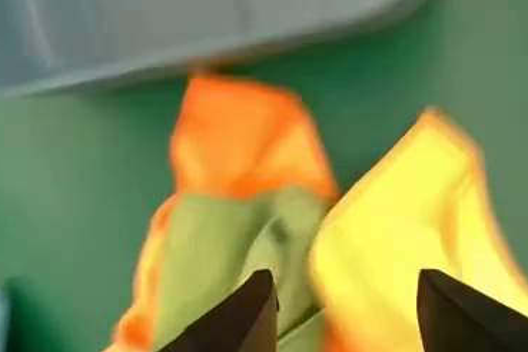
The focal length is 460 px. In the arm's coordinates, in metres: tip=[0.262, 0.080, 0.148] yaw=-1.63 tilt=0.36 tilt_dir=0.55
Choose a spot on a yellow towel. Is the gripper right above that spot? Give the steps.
Yellow towel: at (418, 251)
Spot straight below the gripper: (372, 247)
Offset right in the image ~ 0.020 m
Offset up in the image ~ -0.002 m
Image right, in the arm's axes = (cos(yaw), sin(yaw)) = (cos(-1.63), sin(-1.63)) = (-0.059, -0.998)
Image up, in the arm's axes = (-sin(yaw), cos(yaw)) = (0.998, -0.059)
Move = offset right * image right + offset up * image up = 0.020 * (-0.059, -0.998) + (-0.002) * (0.998, -0.059) = (-0.003, -0.020) m
Goal = tip + move = (0.262, 0.080) + (-0.003, -0.020) = (0.259, 0.060) m
Distance to move = sqrt((-0.003)**2 + (-0.020)**2) = 0.02022 m
Lined up (within 0.02 m)? 0.02022 >= 0.02, so no
